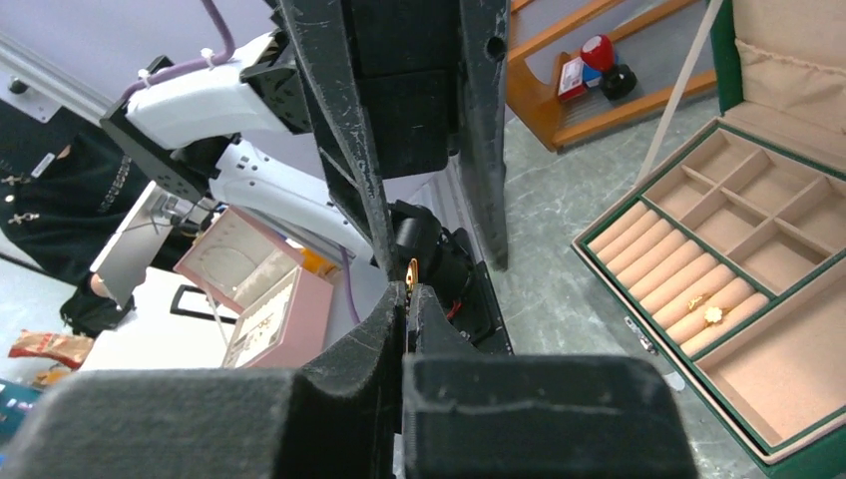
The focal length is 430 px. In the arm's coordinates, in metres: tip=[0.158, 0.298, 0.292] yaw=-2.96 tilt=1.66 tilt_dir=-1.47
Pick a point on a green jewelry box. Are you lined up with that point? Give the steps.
Green jewelry box: pixel (714, 248)
Going straight down, the gripper lands at: (671, 467)
Offset right in the image ≈ 0.086 m
Offset up in the image ≈ 0.131 m
Image right, in the arm's axes = (cos(yaw), sin(yaw)) = (cos(-2.96), sin(-2.96)) = (-0.984, -0.181)
Image up, in the arm's axes = (-sin(yaw), cos(yaw)) = (0.181, -0.984)
Move = offset right × image right + offset up × image up = 0.086 × (-0.984, -0.181) + 0.131 × (0.181, -0.984) = (-0.061, -0.144) m
New position = tip + move = (0.158, 0.298) + (-0.061, -0.144) = (0.097, 0.154) m
Length of the move = √((-0.061)² + (-0.144)²) = 0.156 m
Lined up (within 0.02 m)? 0.156 ≥ 0.02, so no
